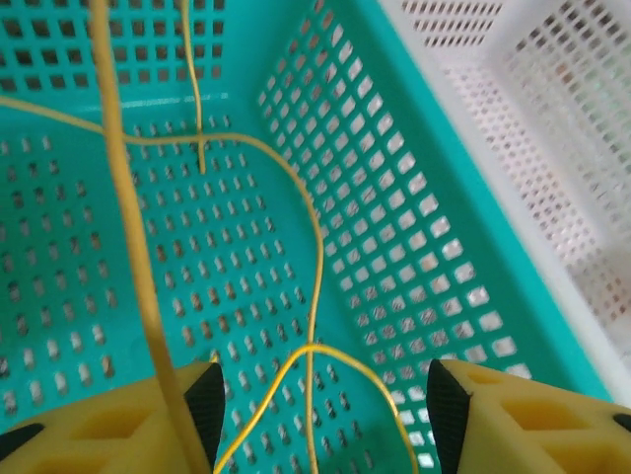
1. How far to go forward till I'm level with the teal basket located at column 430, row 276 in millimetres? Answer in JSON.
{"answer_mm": 74}
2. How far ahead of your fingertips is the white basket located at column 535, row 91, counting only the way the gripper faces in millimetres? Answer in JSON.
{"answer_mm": 312}
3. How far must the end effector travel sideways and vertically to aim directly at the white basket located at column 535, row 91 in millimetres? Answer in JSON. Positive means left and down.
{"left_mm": -200, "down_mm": -39}
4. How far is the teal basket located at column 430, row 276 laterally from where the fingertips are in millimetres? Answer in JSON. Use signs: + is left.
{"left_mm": -47}
